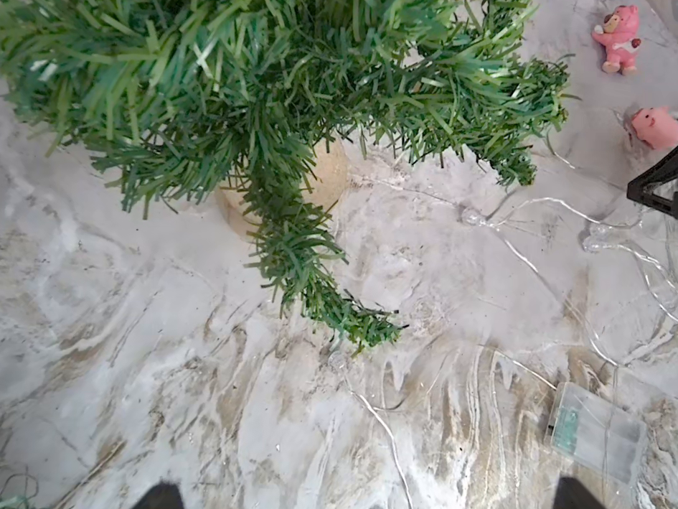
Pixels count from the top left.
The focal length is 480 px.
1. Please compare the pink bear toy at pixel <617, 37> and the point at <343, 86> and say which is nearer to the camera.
point at <343, 86>
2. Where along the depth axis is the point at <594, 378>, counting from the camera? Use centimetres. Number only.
41
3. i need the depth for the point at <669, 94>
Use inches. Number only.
20
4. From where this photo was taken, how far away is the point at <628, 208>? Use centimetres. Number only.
46
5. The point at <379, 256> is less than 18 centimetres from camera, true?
No
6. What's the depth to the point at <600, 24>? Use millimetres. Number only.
504
